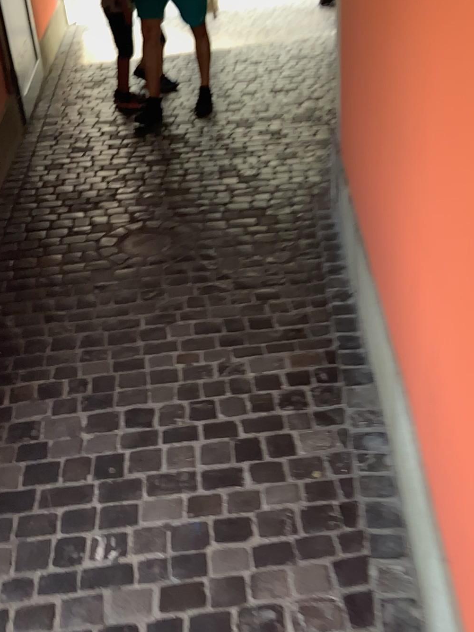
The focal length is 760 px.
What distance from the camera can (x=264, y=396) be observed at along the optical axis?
7.62ft

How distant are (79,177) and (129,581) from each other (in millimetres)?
2699

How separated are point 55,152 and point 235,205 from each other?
141 cm

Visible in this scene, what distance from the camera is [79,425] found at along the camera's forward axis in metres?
2.25

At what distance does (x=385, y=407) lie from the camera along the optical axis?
7.05 feet

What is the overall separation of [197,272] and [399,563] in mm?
1549

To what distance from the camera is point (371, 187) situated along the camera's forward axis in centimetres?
235

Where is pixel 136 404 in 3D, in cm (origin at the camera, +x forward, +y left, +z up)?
(232, 31, -27)

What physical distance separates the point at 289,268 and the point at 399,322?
110 centimetres

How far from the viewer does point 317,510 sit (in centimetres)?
192

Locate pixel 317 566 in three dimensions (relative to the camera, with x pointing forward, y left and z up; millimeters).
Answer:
(1762, -187, -581)

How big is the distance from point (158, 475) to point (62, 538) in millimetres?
308

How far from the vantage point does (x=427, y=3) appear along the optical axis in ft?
4.64

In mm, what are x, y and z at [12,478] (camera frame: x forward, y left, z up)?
(2071, 611, -442)

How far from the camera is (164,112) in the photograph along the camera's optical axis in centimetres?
497

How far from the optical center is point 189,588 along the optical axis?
5.68 ft

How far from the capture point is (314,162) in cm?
406

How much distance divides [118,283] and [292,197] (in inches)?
42.7
